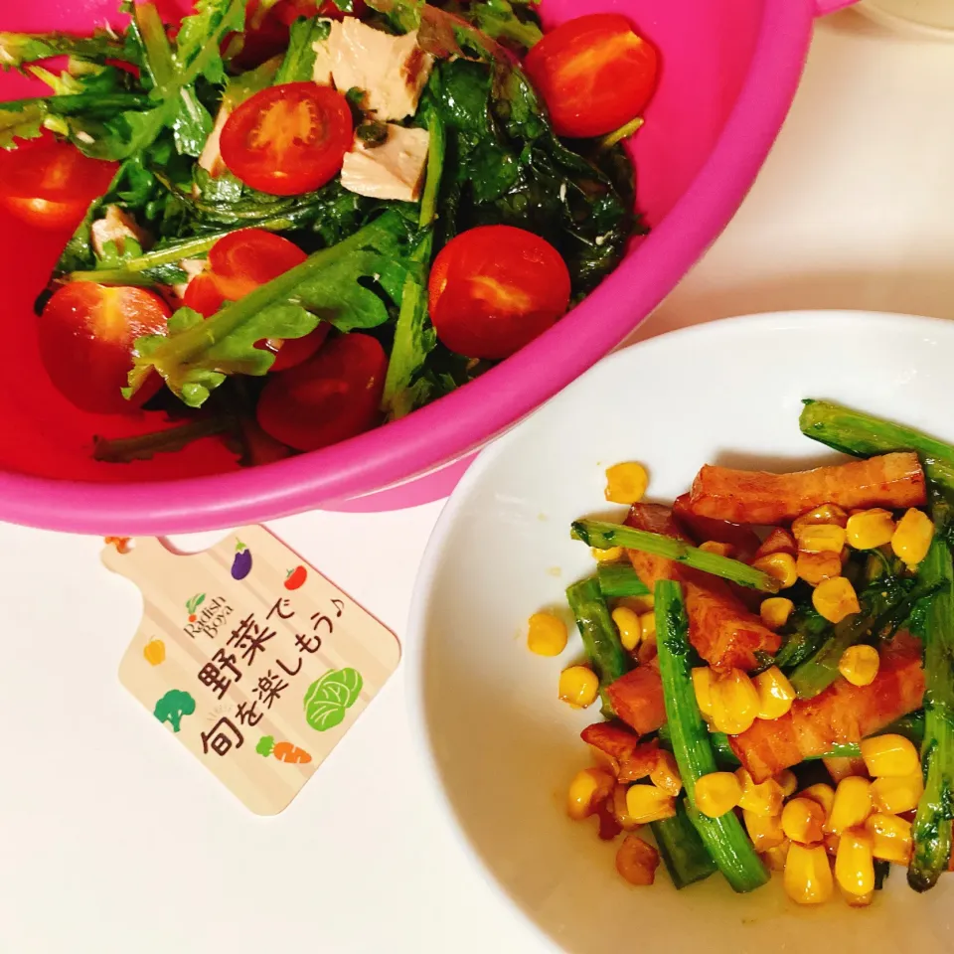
Estimate how far from the lens the white chicken piece at <379, 67> is. Answer: 0.226 metres
What distance separates the bacon piece at <807, 490> from the camera? Answer: 0.221 metres
Please tell me the depth of the yellow corn kernel at <855, 862> as seen from the camera. Answer: 0.207 metres
Does the gap between the lens and the red tomato at <496, 290> exceed 0.1 metres? Write 1 for yes and 0 for no. Answer: 1
quick q: the paper tag at <248, 660> under 0.1 metres from the cam? Write 1 for yes and 0 for no. Answer: 0
Estimate how far from the lens the chicken chunk at <388, 165> is. Answer: 0.222 metres
